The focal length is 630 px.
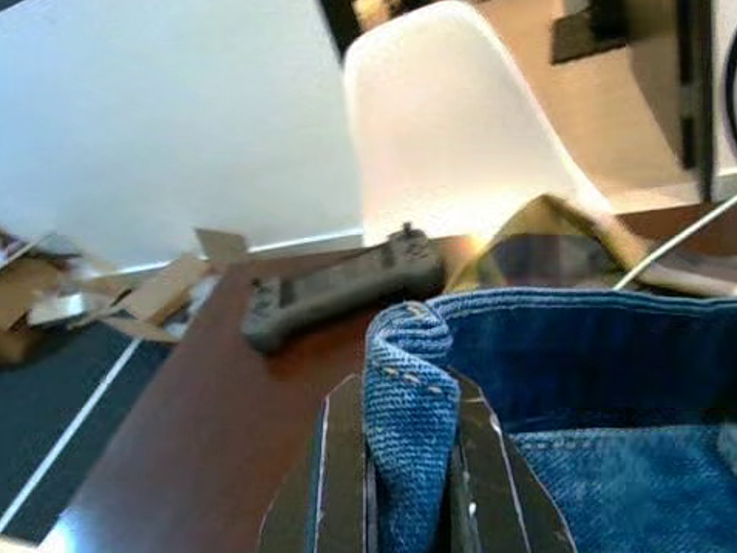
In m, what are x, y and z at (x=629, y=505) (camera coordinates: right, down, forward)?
(0.049, 0.043, 0.115)

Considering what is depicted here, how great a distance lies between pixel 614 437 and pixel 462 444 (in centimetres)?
5.8

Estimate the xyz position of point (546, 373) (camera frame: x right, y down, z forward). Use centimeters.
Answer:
(3.8, 2.1, 13.6)

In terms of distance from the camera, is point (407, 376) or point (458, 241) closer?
point (407, 376)

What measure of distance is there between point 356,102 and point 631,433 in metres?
1.047

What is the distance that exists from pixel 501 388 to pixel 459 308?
2.5 centimetres

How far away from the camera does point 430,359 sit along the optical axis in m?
0.095

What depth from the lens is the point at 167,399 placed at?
0.628 meters

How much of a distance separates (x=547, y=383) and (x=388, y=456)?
71 millimetres

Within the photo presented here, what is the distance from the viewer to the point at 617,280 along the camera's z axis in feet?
1.503

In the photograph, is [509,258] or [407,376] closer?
[407,376]

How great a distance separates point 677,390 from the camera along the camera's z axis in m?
0.146

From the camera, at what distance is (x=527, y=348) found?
13.1cm

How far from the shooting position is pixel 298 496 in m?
0.075

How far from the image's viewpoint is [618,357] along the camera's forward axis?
0.140m

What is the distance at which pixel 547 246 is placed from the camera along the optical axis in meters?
0.471

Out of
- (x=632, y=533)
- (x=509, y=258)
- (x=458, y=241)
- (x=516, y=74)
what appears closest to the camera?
(x=632, y=533)

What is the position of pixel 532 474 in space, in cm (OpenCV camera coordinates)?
(2.0, 2.4, 7.7)

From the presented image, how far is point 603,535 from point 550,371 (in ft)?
0.120

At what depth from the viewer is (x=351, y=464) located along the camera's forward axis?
0.250ft

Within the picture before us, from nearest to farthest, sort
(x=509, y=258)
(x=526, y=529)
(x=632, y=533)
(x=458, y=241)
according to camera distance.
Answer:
(x=526, y=529) < (x=632, y=533) < (x=509, y=258) < (x=458, y=241)

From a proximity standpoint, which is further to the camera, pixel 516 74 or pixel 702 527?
pixel 516 74

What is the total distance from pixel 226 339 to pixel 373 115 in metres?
0.584
